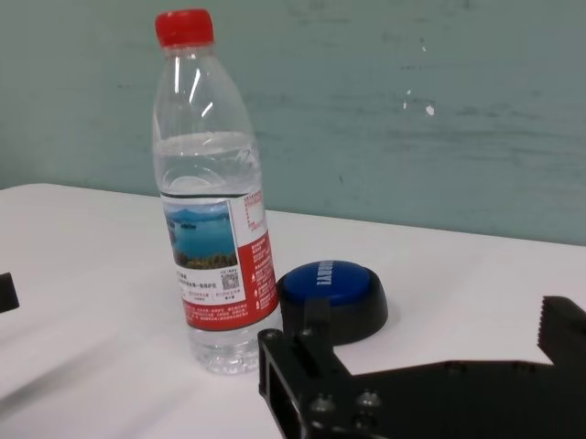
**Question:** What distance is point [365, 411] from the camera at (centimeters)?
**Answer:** Roughly 10.6 centimeters

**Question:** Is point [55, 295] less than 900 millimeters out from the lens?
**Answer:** Yes

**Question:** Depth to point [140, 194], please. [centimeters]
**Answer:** Roughly 83.4 centimeters

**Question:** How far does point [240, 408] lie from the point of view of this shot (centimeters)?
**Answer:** Roughly 33.2 centimeters

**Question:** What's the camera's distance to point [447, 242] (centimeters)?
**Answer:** Roughly 54.7 centimeters

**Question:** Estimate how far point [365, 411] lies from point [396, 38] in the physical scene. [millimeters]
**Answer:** Roughly 494 millimeters

